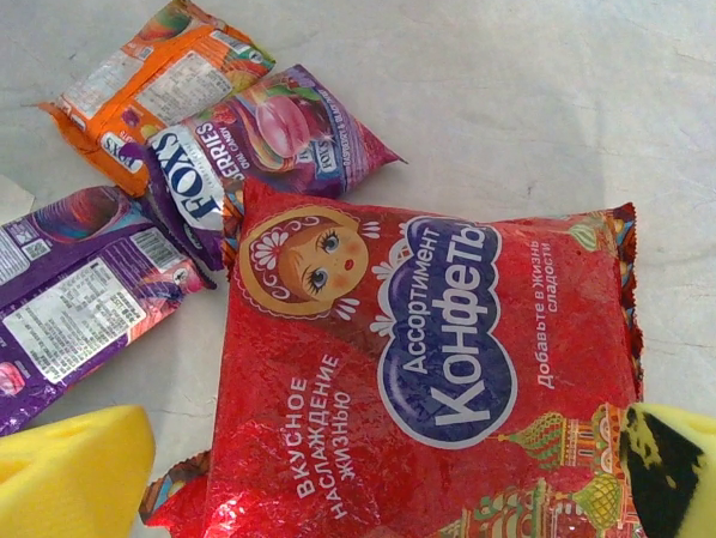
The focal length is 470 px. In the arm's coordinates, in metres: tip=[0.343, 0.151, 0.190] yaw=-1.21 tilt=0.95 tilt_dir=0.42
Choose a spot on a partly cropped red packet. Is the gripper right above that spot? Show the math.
Partly cropped red packet: pixel (431, 382)
Spot straight below the gripper: (410, 468)
Offset right in the image ≈ 0.011 m
Offset up in the image ≈ 0.034 m
Image right, in the arm's axes = (cos(yaw), sin(yaw)) = (cos(-1.21), sin(-1.21)) = (0.353, -0.936)
Image up, in the arm's axes = (-sin(yaw), cos(yaw)) = (0.936, 0.353)
Move = offset right · image right + offset up · image up = 0.011 · (0.353, -0.936) + 0.034 · (0.936, 0.353) = (0.036, 0.002) m
Target = tip + move = (0.343, 0.151) + (0.036, 0.002) = (0.379, 0.153) m
Distance to move = √(0.036² + 0.002²) = 0.036 m
Lined up (within 0.02 m)? 0.036 ≥ 0.02, so no
